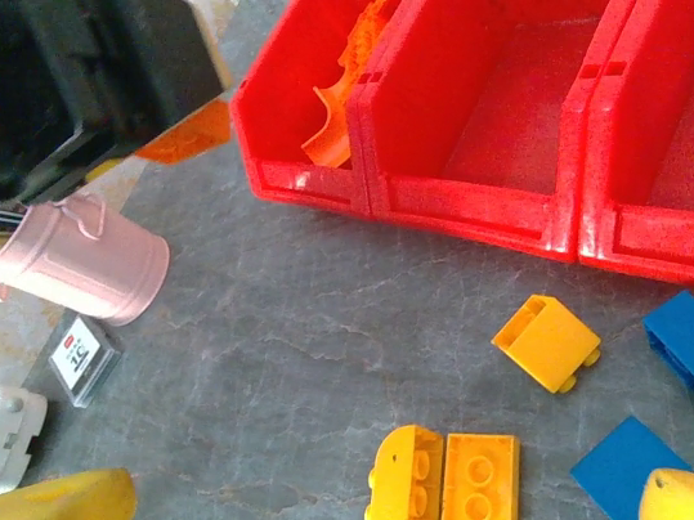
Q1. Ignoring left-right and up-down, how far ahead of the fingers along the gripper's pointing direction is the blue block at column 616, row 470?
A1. Approx. 6.6 centimetres.

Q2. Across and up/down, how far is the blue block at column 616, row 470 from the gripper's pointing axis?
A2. Right: 8.1 centimetres; down: 5.9 centimetres.

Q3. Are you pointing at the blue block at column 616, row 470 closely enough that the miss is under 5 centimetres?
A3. no

